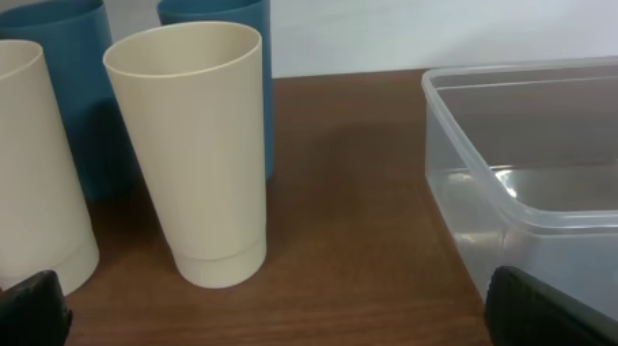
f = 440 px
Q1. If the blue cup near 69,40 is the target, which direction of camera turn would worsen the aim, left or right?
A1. right

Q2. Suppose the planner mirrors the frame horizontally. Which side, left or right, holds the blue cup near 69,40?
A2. right

